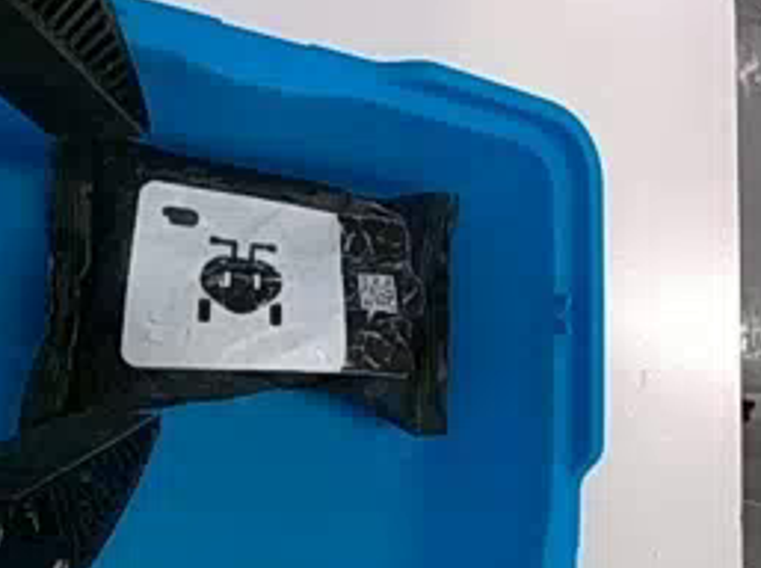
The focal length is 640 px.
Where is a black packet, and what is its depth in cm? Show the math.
Position in the image: (146, 199)
Edge pixels: (50, 280), (449, 295)
Size in pixels = sqrt((449 - 50)**2 + (295 - 280)**2) = 399 px
Real size ~ 13.2 cm
Distance from the camera = focal length * real size / size in pixels = 640 * 13.2 / 399 = 21.2 cm
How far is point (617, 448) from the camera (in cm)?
31.3
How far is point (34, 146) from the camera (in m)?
0.200
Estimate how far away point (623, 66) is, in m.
0.343
